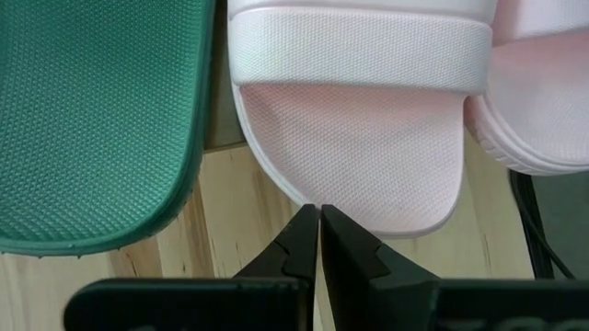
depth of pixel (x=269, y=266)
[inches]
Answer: About 2.5 inches
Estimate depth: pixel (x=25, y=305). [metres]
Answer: About 0.246 metres
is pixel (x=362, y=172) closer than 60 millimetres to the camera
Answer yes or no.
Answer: No
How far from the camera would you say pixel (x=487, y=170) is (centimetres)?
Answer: About 30.9 centimetres
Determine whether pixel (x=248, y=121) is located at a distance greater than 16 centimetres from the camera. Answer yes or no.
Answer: No
